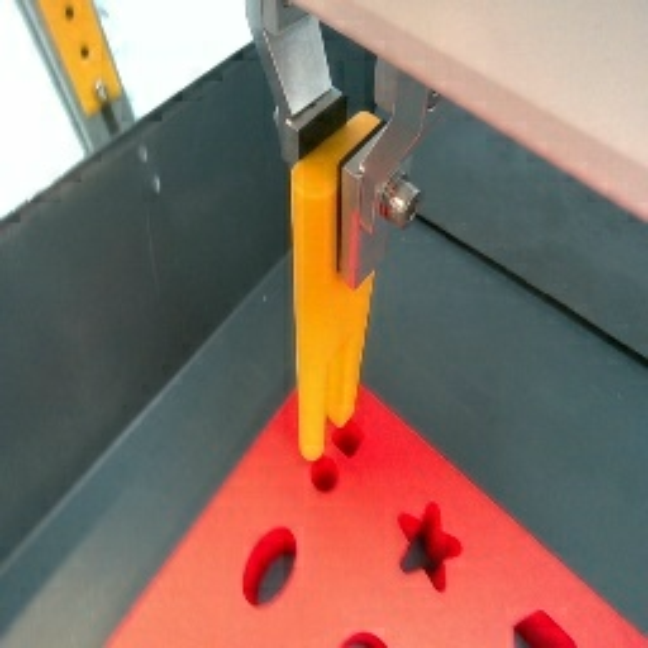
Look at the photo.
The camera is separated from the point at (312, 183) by 13 centimeters.
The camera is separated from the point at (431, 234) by 42 centimeters.
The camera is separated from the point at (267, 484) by 25 centimeters.
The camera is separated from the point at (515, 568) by 22 centimeters.
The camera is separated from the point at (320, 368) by 18 centimeters.
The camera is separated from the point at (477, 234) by 39 centimeters.
